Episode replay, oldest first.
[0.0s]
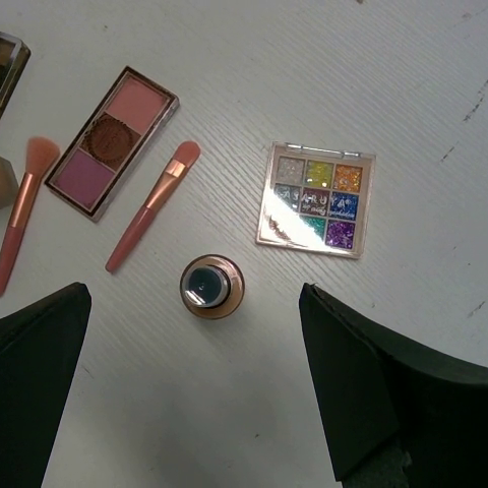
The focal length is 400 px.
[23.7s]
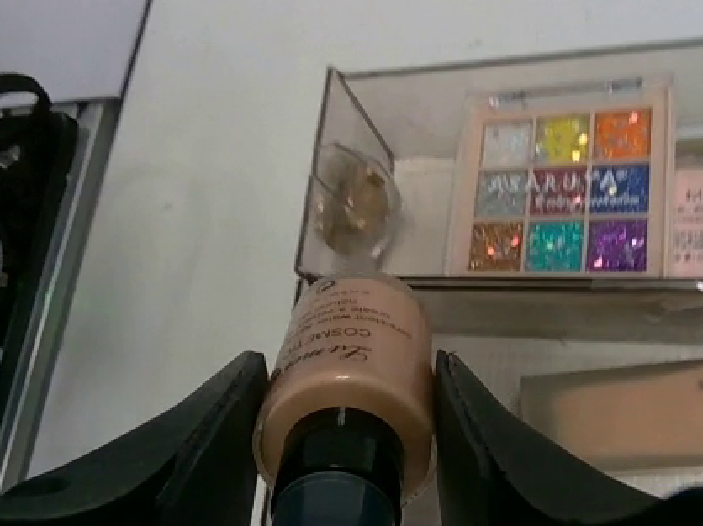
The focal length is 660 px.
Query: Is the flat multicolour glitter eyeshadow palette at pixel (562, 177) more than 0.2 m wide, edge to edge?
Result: no
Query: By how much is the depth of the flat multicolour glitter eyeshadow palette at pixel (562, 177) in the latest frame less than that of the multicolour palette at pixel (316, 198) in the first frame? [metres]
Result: 0.054 m
